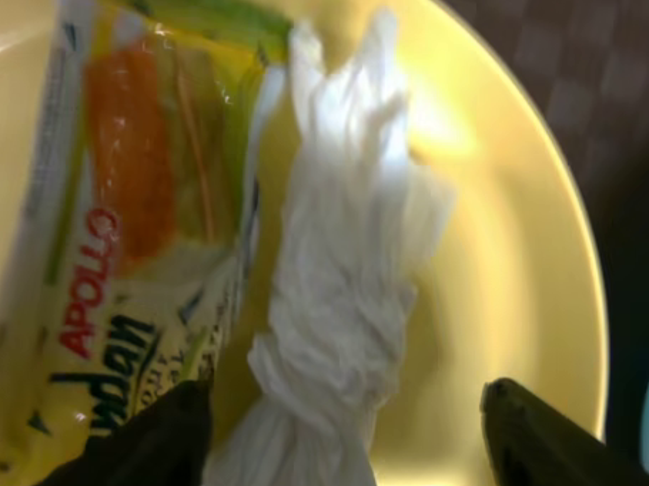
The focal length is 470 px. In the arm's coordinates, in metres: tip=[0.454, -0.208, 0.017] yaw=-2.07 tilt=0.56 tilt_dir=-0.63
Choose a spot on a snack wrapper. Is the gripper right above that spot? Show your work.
Snack wrapper: at (116, 312)
Going straight down, the gripper lands at: (338, 404)
Error right in the picture ≈ -0.049 m
Error up in the picture ≈ 0.018 m
Picture right, in the arm's axes = (cos(yaw), sin(yaw)) = (cos(-2.07), sin(-2.07)) = (-0.479, -0.878)
Picture up, in the arm's axes = (-sin(yaw), cos(yaw)) = (0.878, -0.479)
Move = error right × picture right + error up × picture up = -0.049 × (-0.479, -0.878) + 0.018 × (0.878, -0.479) = (0.039, 0.034) m
New position = tip + move = (0.454, -0.208) + (0.039, 0.034) = (0.493, -0.174) m
Distance to move = √(0.039² + 0.034²) = 0.052 m
Lined up (within 0.02 m)? 0.052 ≥ 0.02, so no
